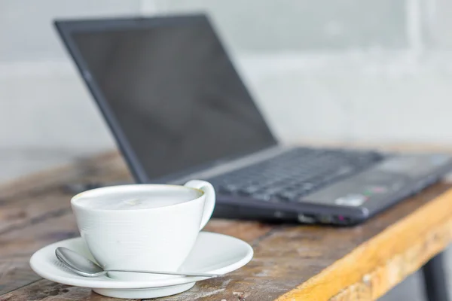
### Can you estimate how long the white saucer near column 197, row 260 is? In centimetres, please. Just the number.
15.8

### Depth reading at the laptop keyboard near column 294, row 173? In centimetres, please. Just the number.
112.1

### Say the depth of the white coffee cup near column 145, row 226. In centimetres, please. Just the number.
78.3

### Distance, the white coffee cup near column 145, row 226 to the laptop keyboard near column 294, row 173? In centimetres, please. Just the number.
36.2

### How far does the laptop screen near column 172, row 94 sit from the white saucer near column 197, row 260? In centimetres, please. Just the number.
38.9

